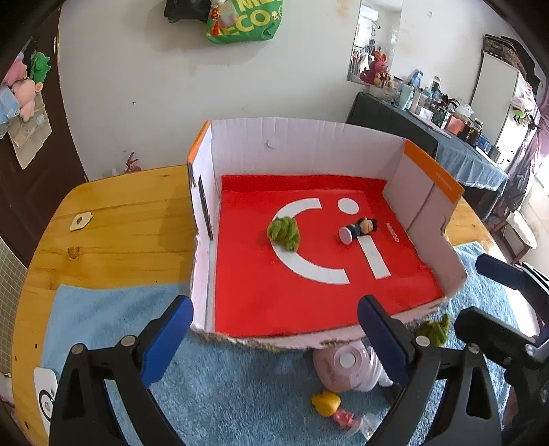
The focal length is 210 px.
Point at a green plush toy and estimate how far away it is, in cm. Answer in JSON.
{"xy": [283, 233], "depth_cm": 21.8}
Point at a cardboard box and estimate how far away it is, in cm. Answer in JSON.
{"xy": [309, 148], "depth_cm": 25.6}
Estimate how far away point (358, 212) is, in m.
0.282
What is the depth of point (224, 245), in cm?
22.9
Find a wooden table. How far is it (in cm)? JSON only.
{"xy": [120, 223], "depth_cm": 24.7}
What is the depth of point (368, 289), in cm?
20.1
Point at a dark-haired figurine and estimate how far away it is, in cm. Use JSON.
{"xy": [359, 229], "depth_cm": 24.3}
